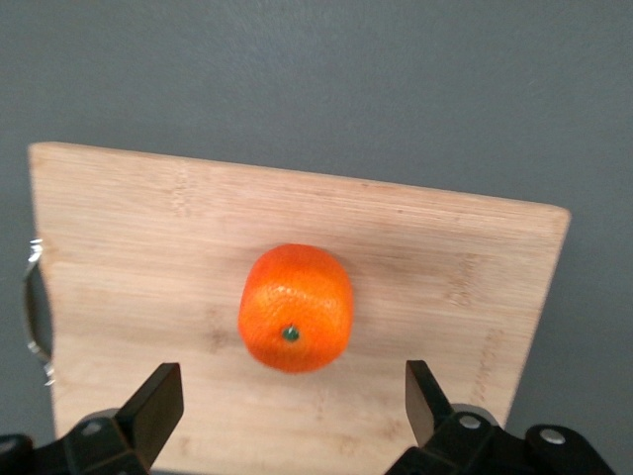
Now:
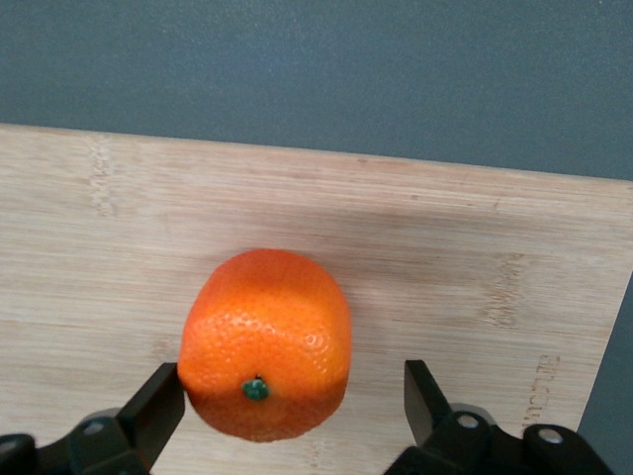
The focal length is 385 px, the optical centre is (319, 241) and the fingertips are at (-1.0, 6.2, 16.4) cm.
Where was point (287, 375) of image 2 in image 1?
[312, 324]
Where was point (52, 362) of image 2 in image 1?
[130, 323]
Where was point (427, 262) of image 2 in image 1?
[408, 258]
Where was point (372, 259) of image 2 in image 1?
[369, 254]
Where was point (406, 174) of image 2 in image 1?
[394, 195]
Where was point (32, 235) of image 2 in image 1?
[126, 228]
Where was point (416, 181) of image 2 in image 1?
[402, 200]
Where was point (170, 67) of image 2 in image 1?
[231, 113]
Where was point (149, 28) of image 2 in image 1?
[218, 86]
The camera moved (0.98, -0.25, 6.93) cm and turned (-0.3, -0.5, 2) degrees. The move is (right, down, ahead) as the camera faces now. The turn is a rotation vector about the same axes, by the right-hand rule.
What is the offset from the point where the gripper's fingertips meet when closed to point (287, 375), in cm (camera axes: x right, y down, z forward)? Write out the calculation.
In image 1: (312, 324)
Lens distortion: small
Corrected for the turn = (312, 324) rotated by (0.3, 0.5, -2) degrees = (318, 322)
Parallax in y = 322 - 375 = -53 px
Pixels from centre = 322 - 241 = 81 px
Depth = (focal length * move down - pixels from centre * move ahead) / parallax = (385 * (-0.25) - 81 * 6.93) / (-53) = (-96.25 - 561.33) / (-53) = -657.58 / (-53) = 12.4 cm
Right of the camera = (x - centre x) * depth / focal length = (287 - 319) * 12.4 / 385 = -1.0 cm
Down from the camera = (y - centre y) * depth / focal length = (375 - 241) * 12.4 / 385 = 4.3 cm
Offset = (right, down, depth) - fingertips = (-1.0, 4.3, 12.4) - (-1.0, 6.2, 16.4) = (0.0, -1.9, -4.0) cm
If I closed now, would that point be between the fingertips? no
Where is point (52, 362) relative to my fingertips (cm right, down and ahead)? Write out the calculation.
In image 1: (130, 323)
Lens distortion: small
Corrected for the turn = (130, 323) rotated by (0.3, 0.5, -2) degrees = (137, 327)
Parallax in x = 137 - 52 = 85 px
Pixels from centre = 137 - 319 = -182 px
Depth = (focal length * move right - pixels from centre * move ahead) / parallax = (385 * 0.98 - (-182) * 6.93) / 85 = (377.3 - (-1261.26)) / 85 = 1638.56 / 85 = 19.3 cm
Right of the camera = (x - centre x) * depth / focal length = (52 - 319) * 19.3 / 385 = -13.4 cm
Down from the camera = (y - centre y) * depth / focal length = (362 - 241) * 19.3 / 385 = 6.1 cm
Offset = (right, down, depth) - fingertips = (-13.4, 6.1, 19.3) - (-1.0, 6.2, 16.4) = (-12.4, -0.1, 2.9) cm
If I closed now, would that point be between the fingertips? no
